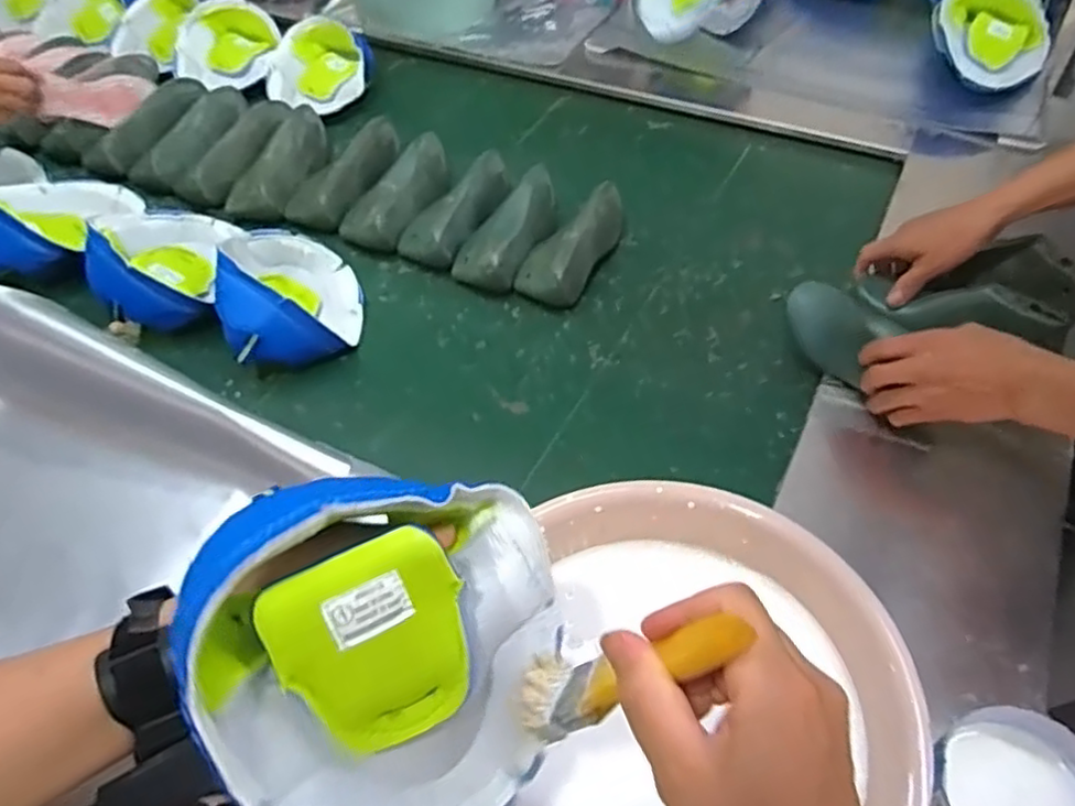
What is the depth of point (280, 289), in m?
0.78
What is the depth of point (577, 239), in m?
0.87
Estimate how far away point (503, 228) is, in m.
0.88
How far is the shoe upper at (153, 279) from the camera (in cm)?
84.2
